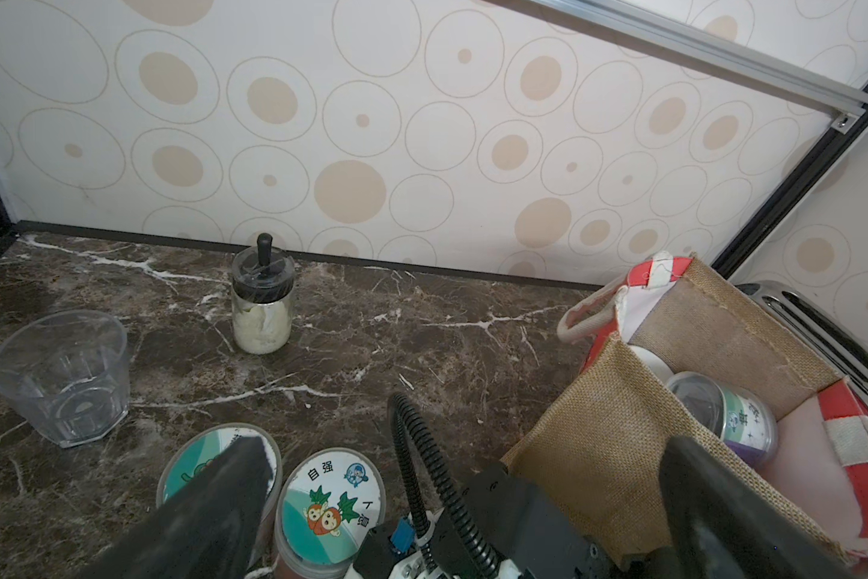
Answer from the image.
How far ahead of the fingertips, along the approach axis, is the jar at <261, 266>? 310 millimetres
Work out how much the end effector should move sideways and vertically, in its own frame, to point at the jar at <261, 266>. 217 millimetres to the left and 139 millimetres down
